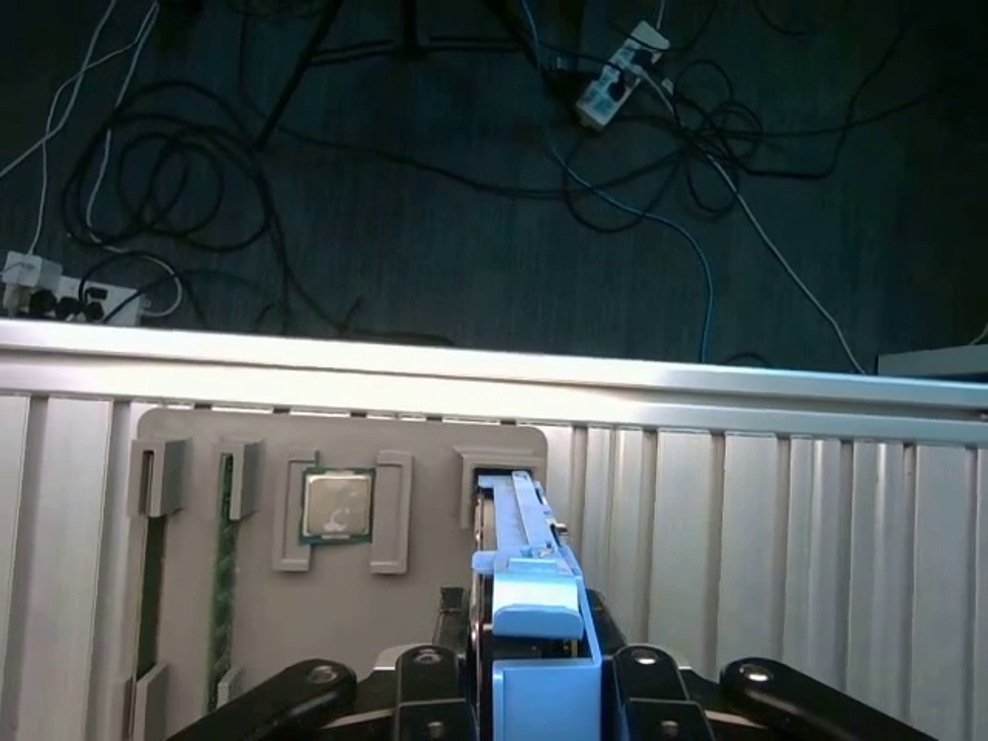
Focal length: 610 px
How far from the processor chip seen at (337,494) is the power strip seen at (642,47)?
approx. 1.221 meters
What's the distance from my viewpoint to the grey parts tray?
approx. 0.300 meters
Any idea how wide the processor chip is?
approx. 0.033 meters
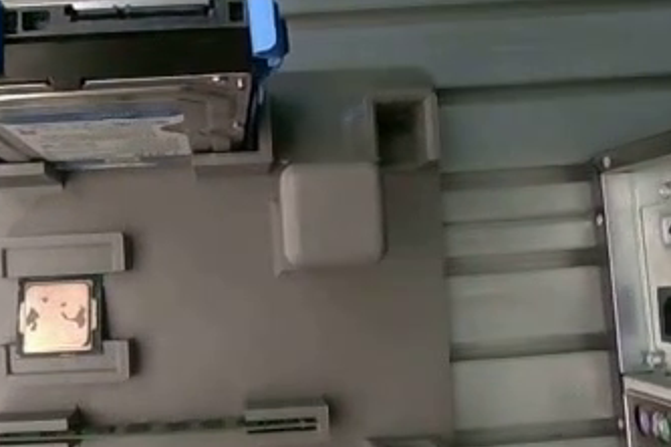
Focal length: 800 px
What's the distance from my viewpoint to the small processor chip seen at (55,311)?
approx. 0.351 meters
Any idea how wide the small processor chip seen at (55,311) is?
approx. 0.034 meters
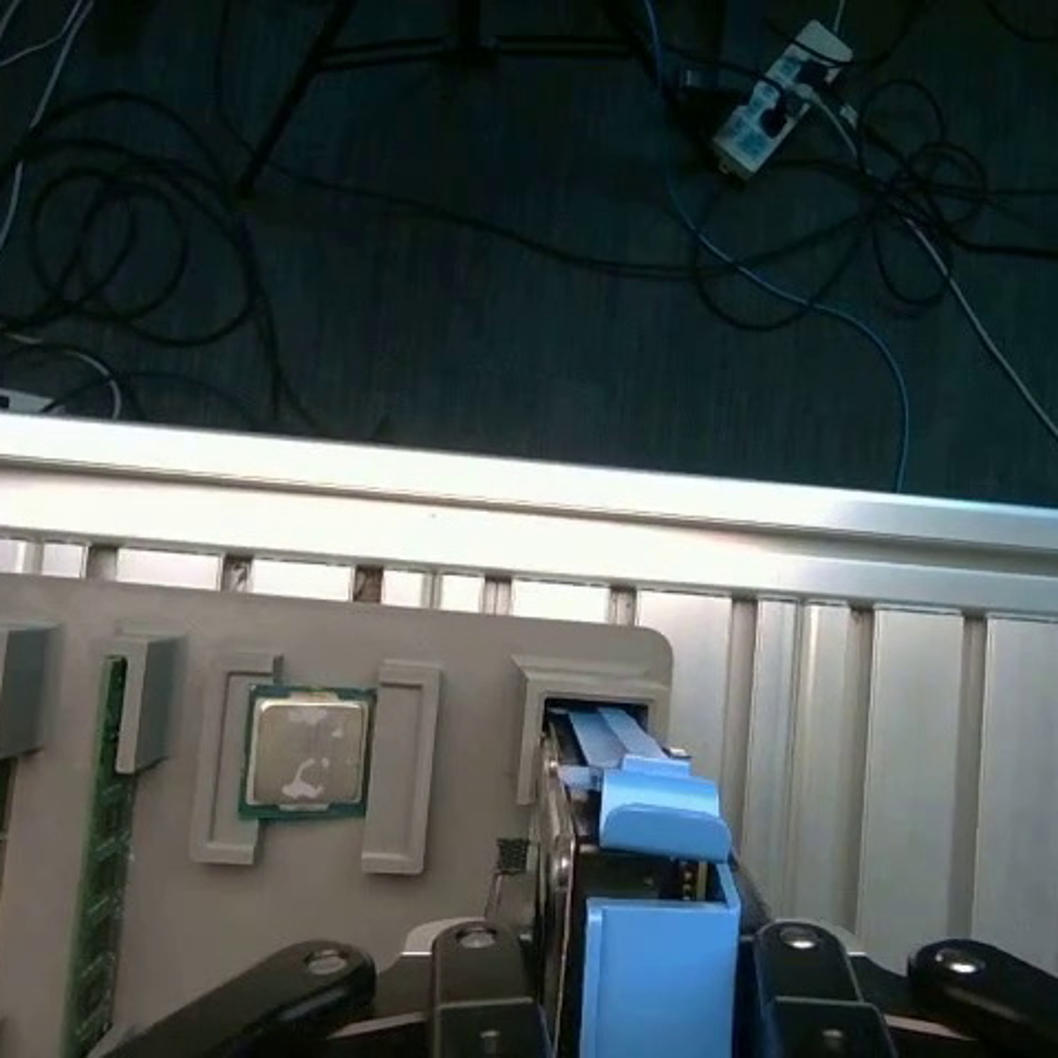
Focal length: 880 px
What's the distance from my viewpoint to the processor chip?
approx. 0.249 meters
